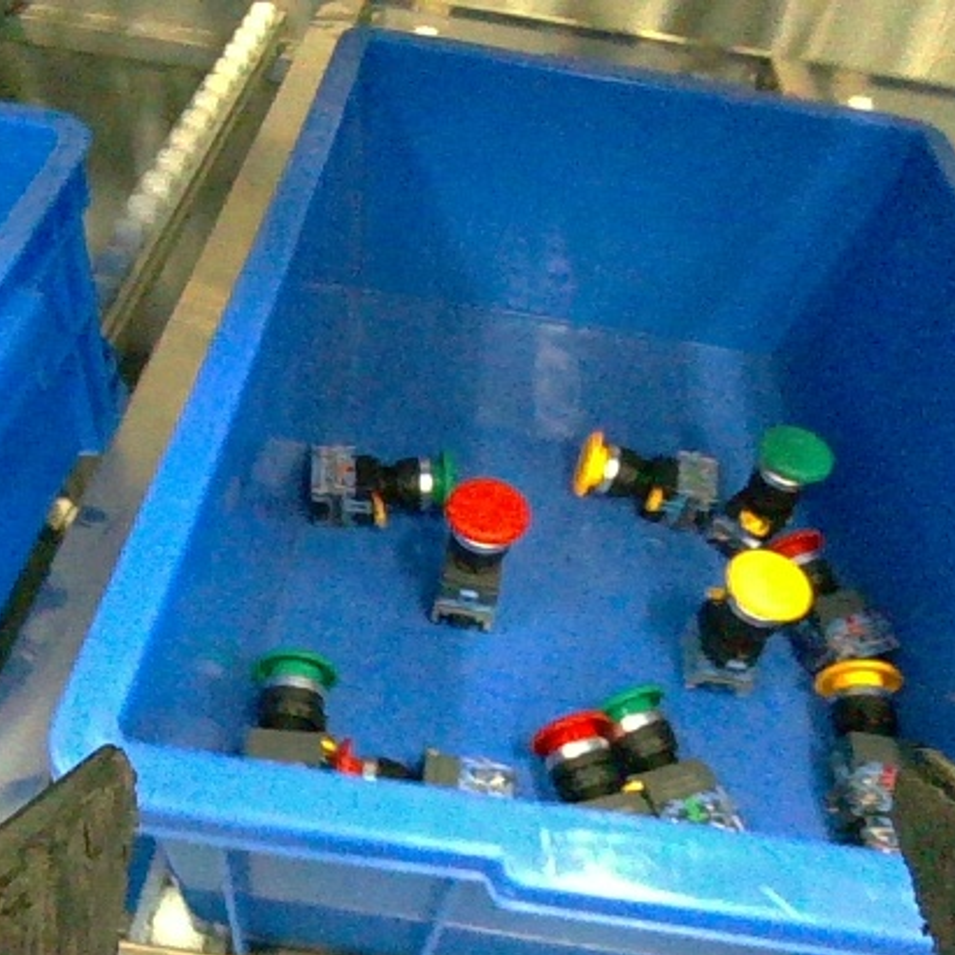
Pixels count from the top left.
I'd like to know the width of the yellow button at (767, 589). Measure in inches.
Approx. 1.6 in
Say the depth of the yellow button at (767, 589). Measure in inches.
Approx. 16.3 in
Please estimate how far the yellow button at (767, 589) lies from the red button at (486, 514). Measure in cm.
Approx. 13.0 cm
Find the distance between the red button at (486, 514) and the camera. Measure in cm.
Approx. 42.5 cm
